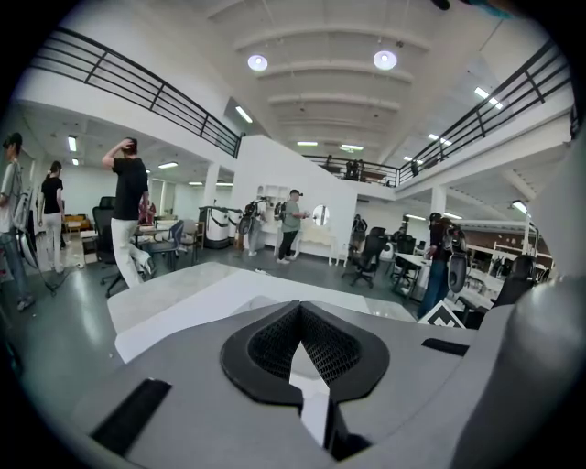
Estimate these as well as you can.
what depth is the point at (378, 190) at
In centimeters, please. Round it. 458 centimeters
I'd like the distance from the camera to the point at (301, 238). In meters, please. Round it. 3.63 meters
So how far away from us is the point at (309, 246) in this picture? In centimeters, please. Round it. 386 centimeters
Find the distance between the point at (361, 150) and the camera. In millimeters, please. 6916 millimeters
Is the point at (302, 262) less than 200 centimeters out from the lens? No
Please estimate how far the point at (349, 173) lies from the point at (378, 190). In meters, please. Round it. 1.31 meters
